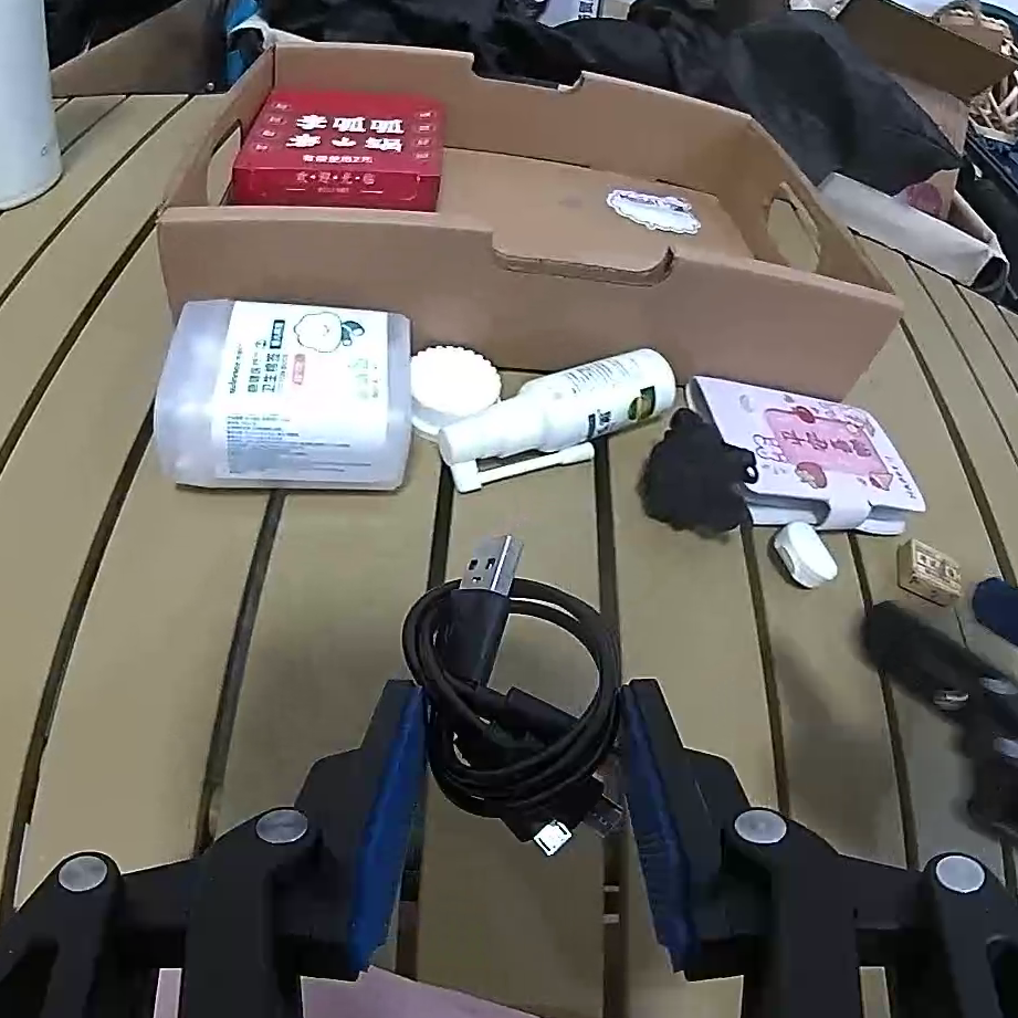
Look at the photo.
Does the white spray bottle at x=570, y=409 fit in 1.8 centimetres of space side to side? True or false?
false
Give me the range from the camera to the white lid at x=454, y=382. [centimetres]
Roughly 24.8 centimetres from the viewpoint.
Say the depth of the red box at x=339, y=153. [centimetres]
Around 29.2 centimetres.
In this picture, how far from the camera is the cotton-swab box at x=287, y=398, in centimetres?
Around 19.5 centimetres.
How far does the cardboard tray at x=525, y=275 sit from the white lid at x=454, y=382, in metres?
0.048 metres or so.
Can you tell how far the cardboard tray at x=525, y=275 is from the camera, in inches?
Close to 9.5 inches.
